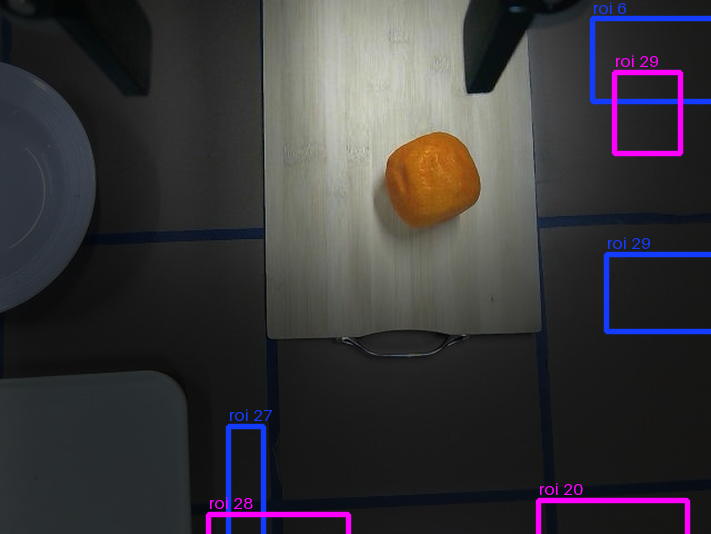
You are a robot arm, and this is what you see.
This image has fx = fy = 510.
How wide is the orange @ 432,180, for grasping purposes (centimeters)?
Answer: 7
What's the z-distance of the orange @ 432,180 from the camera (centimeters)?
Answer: 39
